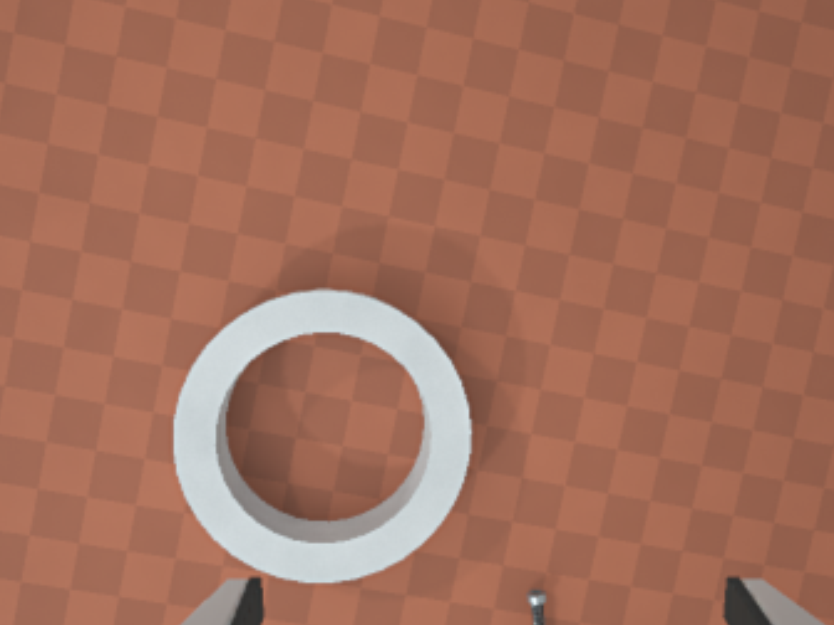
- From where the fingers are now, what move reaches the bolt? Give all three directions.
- Roughly 32 mm right, 109 mm down and 151 mm forward.
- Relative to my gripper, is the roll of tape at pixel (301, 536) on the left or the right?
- Left, no doubt.
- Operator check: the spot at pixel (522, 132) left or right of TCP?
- Right, judging by the image.
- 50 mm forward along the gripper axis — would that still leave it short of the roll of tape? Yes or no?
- yes
